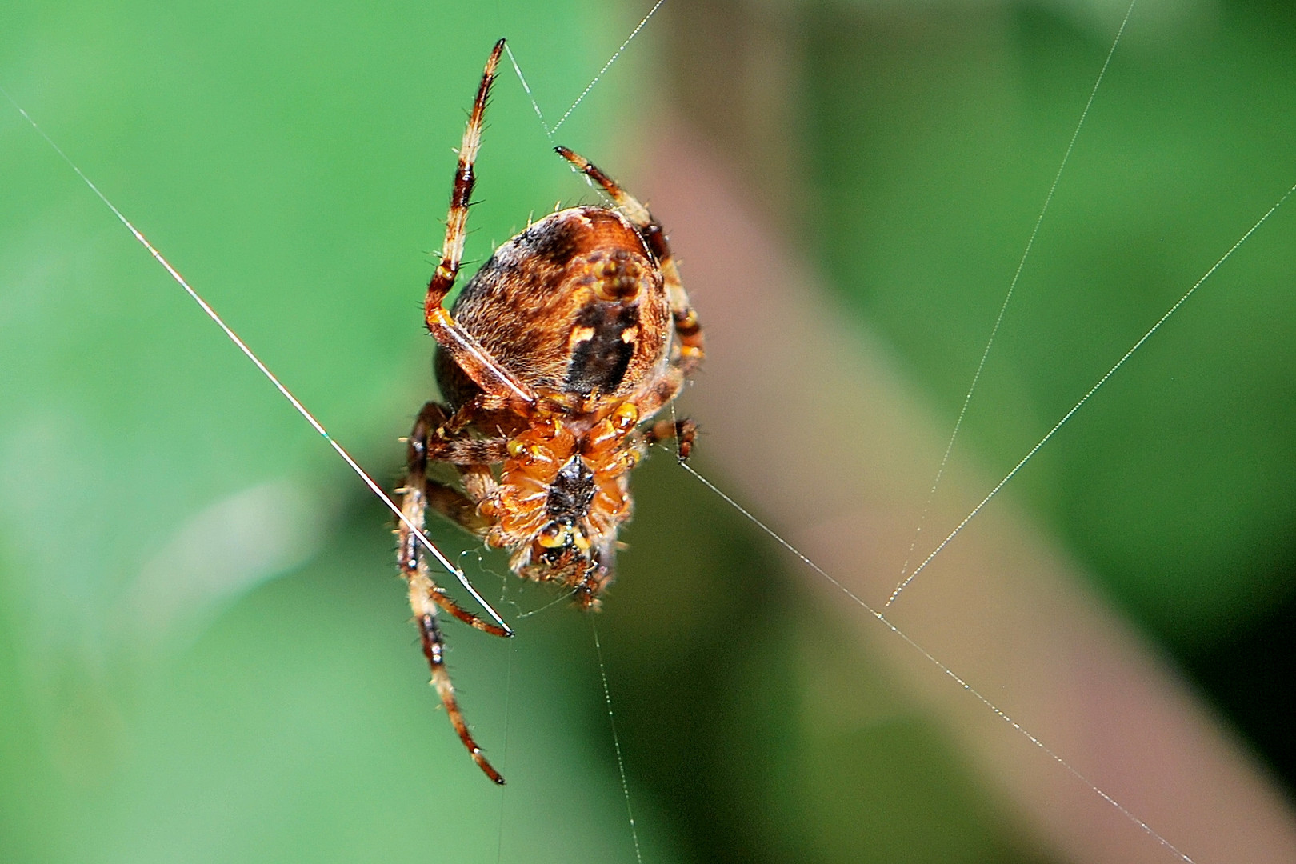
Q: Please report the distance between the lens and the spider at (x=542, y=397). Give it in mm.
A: The camera is 56 millimeters from the spider at (x=542, y=397).
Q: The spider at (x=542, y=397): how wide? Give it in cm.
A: Somewhere near 1.0 centimeters.
